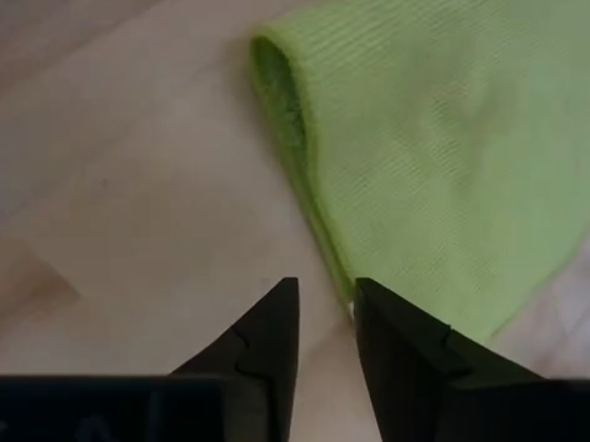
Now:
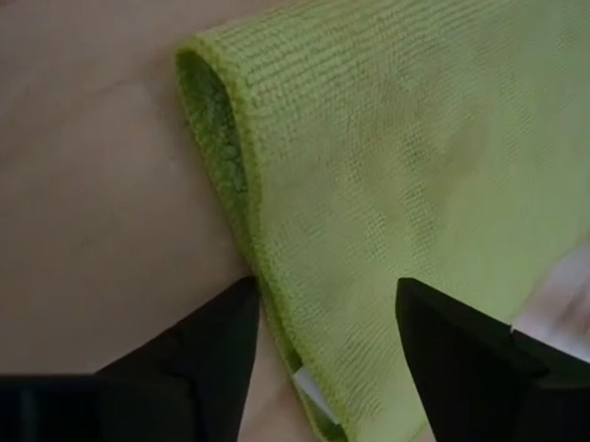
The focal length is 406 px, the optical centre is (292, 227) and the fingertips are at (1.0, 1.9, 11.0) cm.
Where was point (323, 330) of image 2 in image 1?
[373, 265]
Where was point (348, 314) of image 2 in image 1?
[394, 253]
